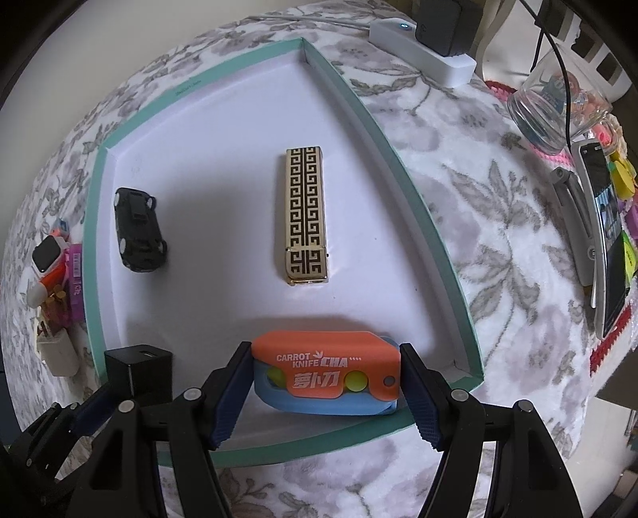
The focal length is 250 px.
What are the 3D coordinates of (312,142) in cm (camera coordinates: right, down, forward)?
(-0.8, -9.4, 14.9)

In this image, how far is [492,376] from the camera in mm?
119

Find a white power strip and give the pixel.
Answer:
(422, 51)

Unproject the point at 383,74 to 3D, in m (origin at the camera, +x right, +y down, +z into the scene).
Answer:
(0.054, -0.188, 0.159)

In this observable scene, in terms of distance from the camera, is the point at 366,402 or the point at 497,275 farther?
the point at 497,275

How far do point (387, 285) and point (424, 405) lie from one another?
69mm

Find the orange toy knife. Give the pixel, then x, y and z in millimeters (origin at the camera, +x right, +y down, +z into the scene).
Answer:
(325, 374), at (1, 41, 102)

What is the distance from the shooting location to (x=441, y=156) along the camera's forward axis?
14.2 cm

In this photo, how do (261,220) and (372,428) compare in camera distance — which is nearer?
(372,428)

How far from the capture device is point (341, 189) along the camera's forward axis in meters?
0.142

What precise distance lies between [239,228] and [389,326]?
106mm

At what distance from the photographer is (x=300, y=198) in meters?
0.126

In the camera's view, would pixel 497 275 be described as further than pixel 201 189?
No

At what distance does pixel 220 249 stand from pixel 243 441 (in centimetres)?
12.1

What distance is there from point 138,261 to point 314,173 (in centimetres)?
12.1

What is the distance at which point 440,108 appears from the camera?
14.9 centimetres

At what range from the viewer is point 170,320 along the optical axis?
13.9 centimetres

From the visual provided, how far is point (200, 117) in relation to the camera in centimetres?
16.3

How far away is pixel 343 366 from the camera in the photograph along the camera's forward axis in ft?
0.333
